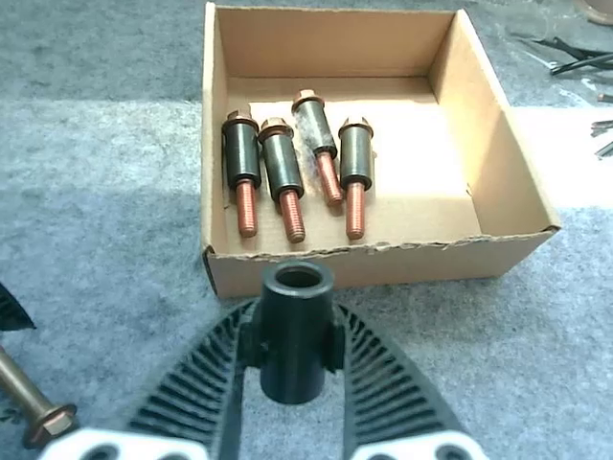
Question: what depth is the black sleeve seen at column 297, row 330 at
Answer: Approximately 10.6 centimeters.

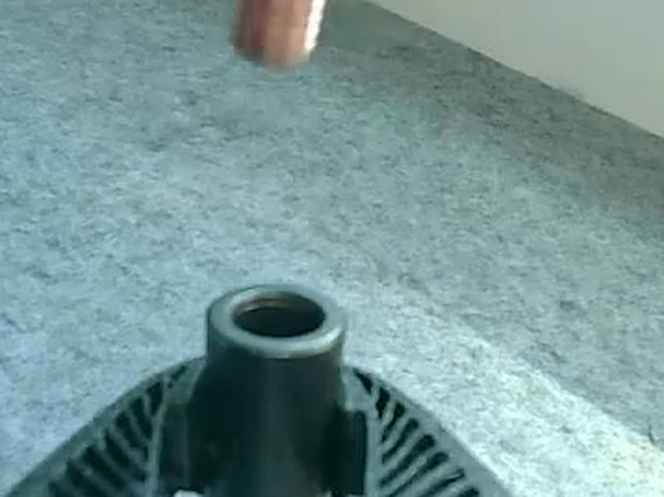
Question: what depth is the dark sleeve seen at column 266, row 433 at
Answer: Approximately 10.6 centimeters.

